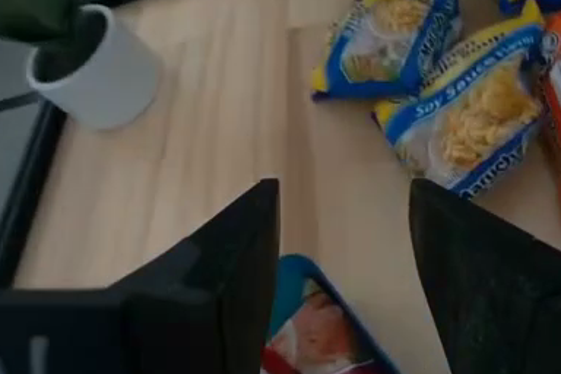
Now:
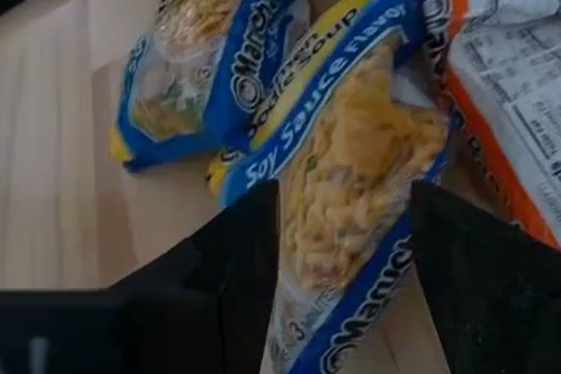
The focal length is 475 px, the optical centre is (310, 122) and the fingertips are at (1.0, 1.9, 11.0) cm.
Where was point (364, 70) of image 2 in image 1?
[507, 66]
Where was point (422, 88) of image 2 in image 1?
[528, 87]
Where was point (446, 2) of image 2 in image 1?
[556, 41]
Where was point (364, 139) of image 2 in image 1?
[500, 99]
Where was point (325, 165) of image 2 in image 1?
[474, 108]
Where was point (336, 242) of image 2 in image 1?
[472, 146]
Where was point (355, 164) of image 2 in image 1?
[492, 110]
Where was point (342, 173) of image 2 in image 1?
[483, 113]
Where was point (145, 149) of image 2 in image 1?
[338, 86]
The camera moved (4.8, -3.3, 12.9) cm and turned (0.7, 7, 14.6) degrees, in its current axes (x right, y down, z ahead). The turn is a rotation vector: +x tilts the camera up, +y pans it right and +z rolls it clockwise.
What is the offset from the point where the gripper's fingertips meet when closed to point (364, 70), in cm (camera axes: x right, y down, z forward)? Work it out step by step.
Match in image 1: (507, 66)
Lens distortion: small
With the camera's turn undone = (507, 66) rotated by (-0.7, -7, -14.6) degrees = (424, 35)
Parallax in x = 424 - 364 = 60 px
Pixels from centre = 424 - 310 = 114 px
Depth = (focal length × move right - pixels from centre × move ahead) / parallax = (475 × 4.8 - 114 × 12.9) / 60 = (2280 - 1470.6) / 60 = 809.4 / 60 = 13.5 cm
Right of the camera = (x - centre x) × depth / focal length = (364 - 310) × 13.5 / 475 = 1.5 cm
Down from the camera = (y - centre y) × depth / focal length = (70 - 122) × 13.5 / 475 = -1.5 cm
Offset = (right, down, depth) - fingertips = (1.5, -1.5, 13.5) - (1.0, 1.9, 11.0) = (0.5, -3.4, 2.5) cm
Between the fingers? no
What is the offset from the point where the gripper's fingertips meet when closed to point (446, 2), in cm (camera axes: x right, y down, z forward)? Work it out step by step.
Match in image 1: (556, 41)
Lens distortion: small, but the parallax is too slight for a reliable depth
Depth by eye ≈ 16.1 cm
Right of the camera = (x - centre x) × depth / focal length = (446 - 310) × 16.1 / 475 = 4.6 cm
Down from the camera = (y - centre y) × depth / focal length = (2 - 122) × 16.1 / 475 = -4.1 cm
Offset = (right, down, depth) - fingertips = (4.6, -4.1, 16.1) - (1.0, 1.9, 11.0) = (3.6, -6.0, 5.1) cm
Between the fingers? no
